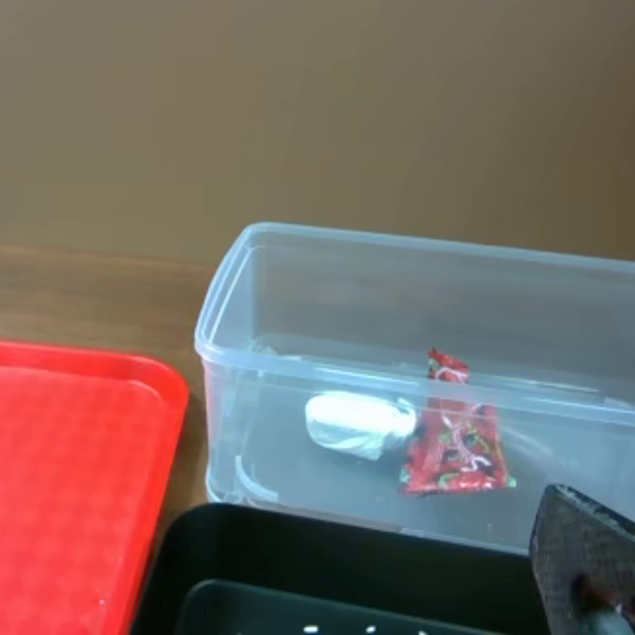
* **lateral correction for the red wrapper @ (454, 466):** right
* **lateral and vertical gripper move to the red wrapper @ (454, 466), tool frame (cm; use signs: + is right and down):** [10.5, 13.1]
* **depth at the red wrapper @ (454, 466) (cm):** 29.7
